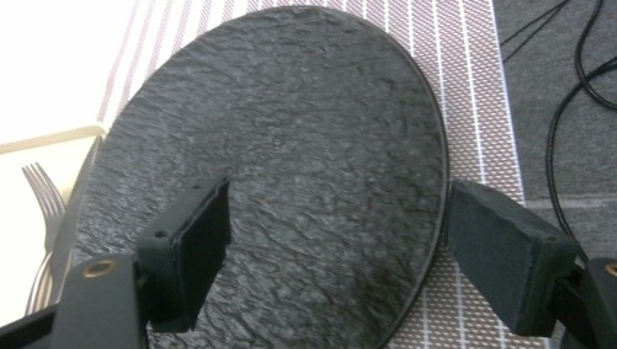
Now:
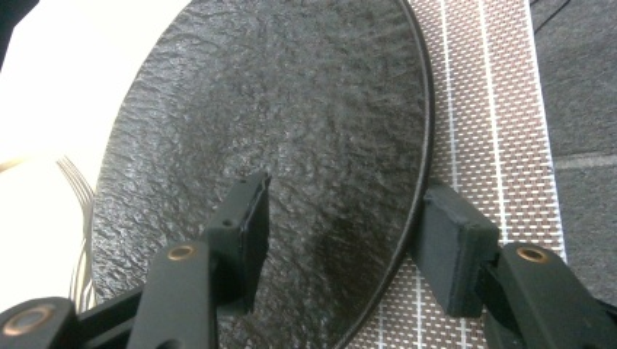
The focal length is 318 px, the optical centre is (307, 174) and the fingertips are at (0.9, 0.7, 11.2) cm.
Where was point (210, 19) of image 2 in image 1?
[225, 52]
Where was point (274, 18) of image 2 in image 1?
[293, 63]
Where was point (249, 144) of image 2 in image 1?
[264, 173]
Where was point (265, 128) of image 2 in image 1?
[281, 160]
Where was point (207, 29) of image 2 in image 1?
[221, 60]
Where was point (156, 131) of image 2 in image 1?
[155, 149]
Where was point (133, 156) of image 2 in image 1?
[126, 172]
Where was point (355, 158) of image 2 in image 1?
[375, 196]
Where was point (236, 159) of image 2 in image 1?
[249, 185]
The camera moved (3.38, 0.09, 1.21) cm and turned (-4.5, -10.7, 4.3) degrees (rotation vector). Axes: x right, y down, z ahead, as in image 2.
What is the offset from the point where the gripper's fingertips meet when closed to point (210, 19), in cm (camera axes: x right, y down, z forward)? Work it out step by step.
Same point in image 1: (225, 52)
Lens distortion: small
With the camera's turn undone = (225, 52) rotated by (4.5, 10.7, -4.3) degrees = (275, 31)
Disparity in x = 275 - 210 = 65 px
Pixels from centre = 275 - 307 = -32 px
Depth = (focal length * move right - pixels from centre * move ahead) / disparity = (318 * 3.38 - (-32) * 1.21) / 65 = (1074.84 - (-38.72)) / 65 = 1113.56 / 65 = 17.1 cm
Right of the camera = (x - centre x) * depth / focal length = (210 - 307) * 17.1 / 318 = -5.2 cm
Down from the camera = (y - centre y) * depth / focal length = (19 - 174) * 17.1 / 318 = -8.3 cm
From the fingertips = (right, down, depth) - fingertips = (-5.2, -8.3, 17.1) - (0.9, 0.7, 11.2) = (-6.1, -9.0, 5.9) cm
Between the fingers? no
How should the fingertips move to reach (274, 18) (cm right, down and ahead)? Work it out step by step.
Same point in image 1: (293, 63)
Lens distortion: small
With the camera's turn undone = (293, 63) rotated by (4.5, 10.7, -4.3) degrees = (344, 32)
Disparity in x = 344 - 274 = 70 px
Pixels from centre = 344 - 307 = 37 px
Depth = (focal length * move right - pixels from centre * move ahead) / disparity = (318 * 3.38 - 37 * 1.21) / 70 = (1074.84 - 44.77) / 70 = 1030.07 / 70 = 14.7 cm
Right of the camera = (x - centre x) * depth / focal length = (274 - 307) * 14.7 / 318 = -1.5 cm
Down from the camera = (y - centre y) * depth / focal length = (18 - 174) * 14.7 / 318 = -7.2 cm
From the fingertips = (right, down, depth) - fingertips = (-1.5, -7.2, 14.7) - (0.9, 0.7, 11.2) = (-2.4, -7.9, 3.5) cm
Between the fingers? no
